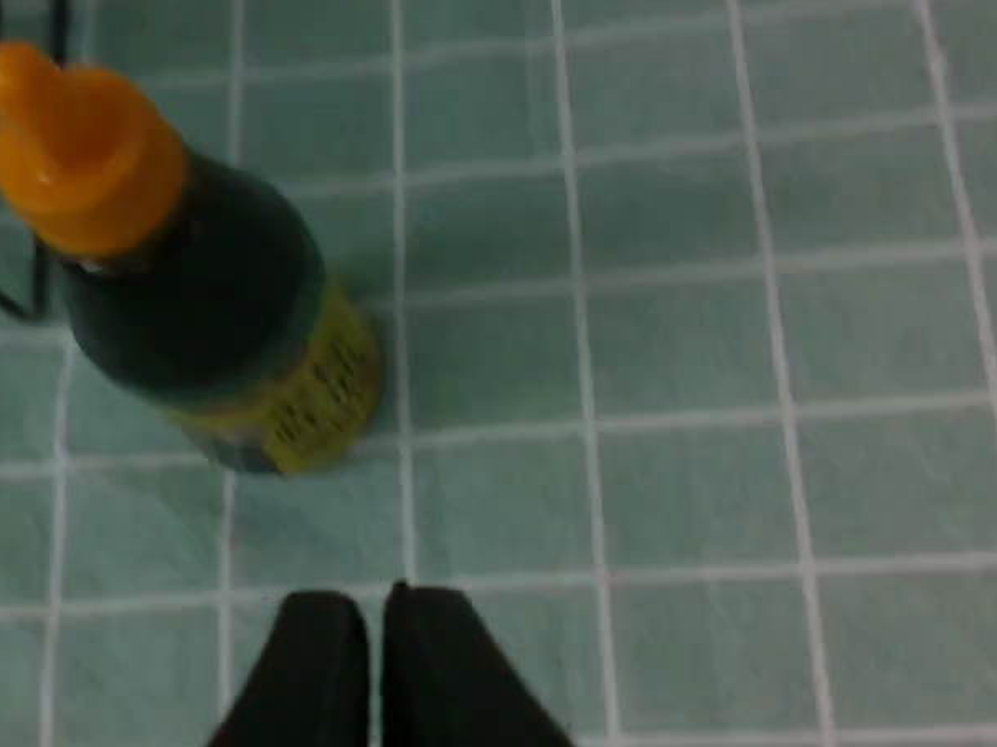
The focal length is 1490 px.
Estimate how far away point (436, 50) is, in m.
0.435
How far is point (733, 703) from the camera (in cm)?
35.3
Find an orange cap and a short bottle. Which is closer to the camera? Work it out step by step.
Orange cap: pixel (85, 152), depth ≈ 25.6 cm
Short bottle: pixel (217, 322), depth ≈ 30.1 cm
Depths: 25.6 < 30.1
Answer: orange cap
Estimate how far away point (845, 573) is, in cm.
35.6
